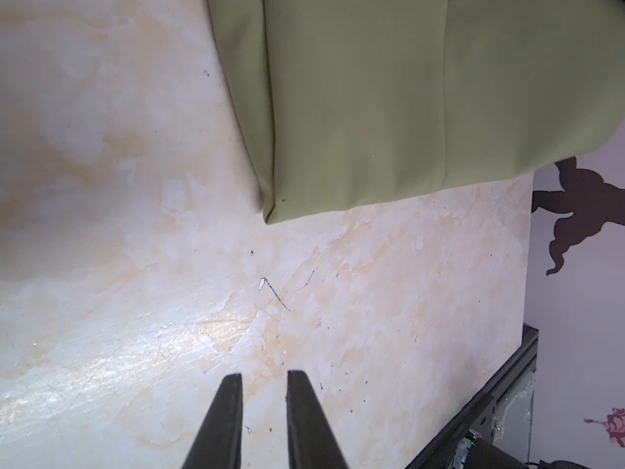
If I'm looking through this camera, how far away is the surface at (486, 369)? Roughly is fine.
51 cm

Roughly how far is the surface at (374, 139) from the surface at (554, 410) in the actual scene? Roughly is fine.
70 cm

what depth is the surface at (128, 54) at
Roughly is fine.
13 cm

Based on this photo, what's the distance between the surface at (452, 448) and the surface at (58, 83)? Roughly is fine.
51 cm

Give the depth of the surface at (452, 448) relative to the camera. Roughly is fine.
42 cm

